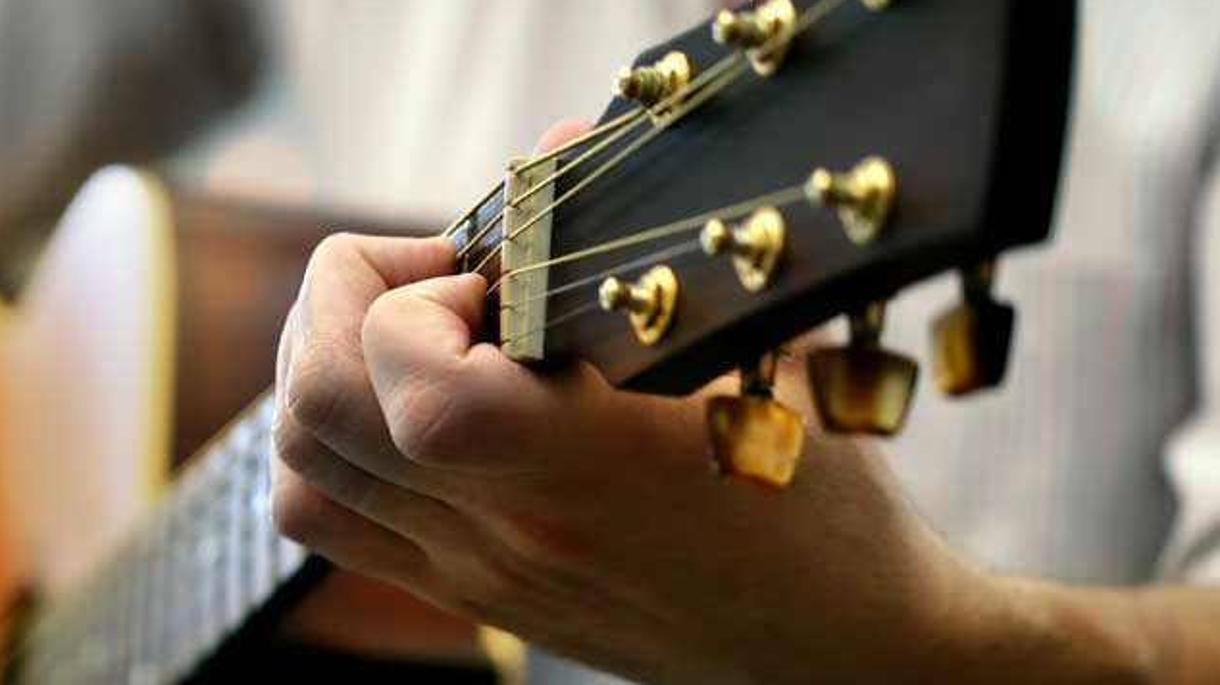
Of the gold tuning peg at [753, 431] and the guitar neck, the more distant from the viewpoint is the guitar neck.
The straight-line distance between the gold tuning peg at [753, 431] and the guitar neck at [149, 618] is 0.339 meters.
